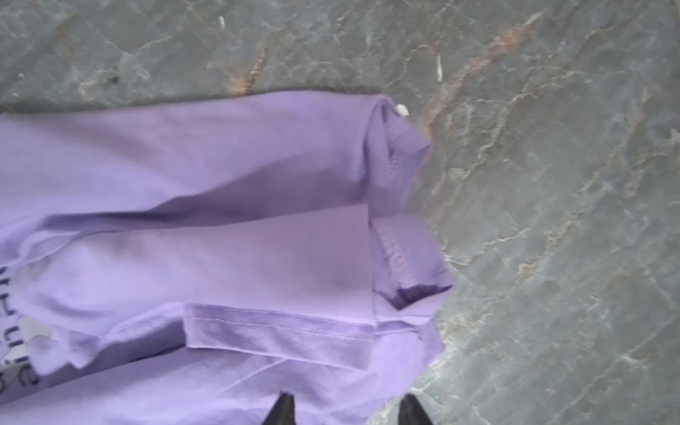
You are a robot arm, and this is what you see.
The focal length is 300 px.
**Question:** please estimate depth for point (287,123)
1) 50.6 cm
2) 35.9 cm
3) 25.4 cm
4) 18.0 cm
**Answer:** 4

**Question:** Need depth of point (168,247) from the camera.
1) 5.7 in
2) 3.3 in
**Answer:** 1

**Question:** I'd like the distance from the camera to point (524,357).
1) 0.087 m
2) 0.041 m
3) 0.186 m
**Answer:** 3

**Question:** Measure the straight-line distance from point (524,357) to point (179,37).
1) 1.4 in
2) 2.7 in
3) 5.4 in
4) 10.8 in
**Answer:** 4

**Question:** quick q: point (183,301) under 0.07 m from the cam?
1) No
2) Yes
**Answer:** 1

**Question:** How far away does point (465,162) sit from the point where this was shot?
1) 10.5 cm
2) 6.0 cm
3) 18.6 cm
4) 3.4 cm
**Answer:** 3

